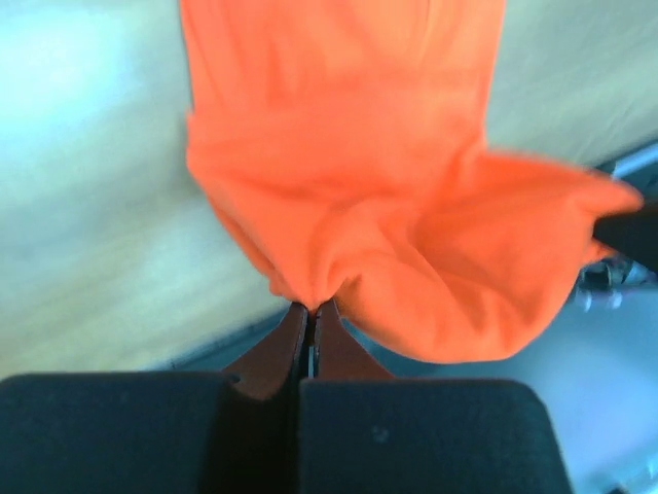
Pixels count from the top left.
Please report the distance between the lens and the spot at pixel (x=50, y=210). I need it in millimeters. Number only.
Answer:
242
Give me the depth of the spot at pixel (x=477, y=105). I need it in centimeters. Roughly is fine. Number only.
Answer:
31
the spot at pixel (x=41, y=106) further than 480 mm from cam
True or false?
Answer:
false
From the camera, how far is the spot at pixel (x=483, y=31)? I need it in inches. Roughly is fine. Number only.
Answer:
12
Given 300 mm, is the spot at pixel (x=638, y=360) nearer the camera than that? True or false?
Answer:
false
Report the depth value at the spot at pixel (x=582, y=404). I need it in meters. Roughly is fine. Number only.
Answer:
0.51
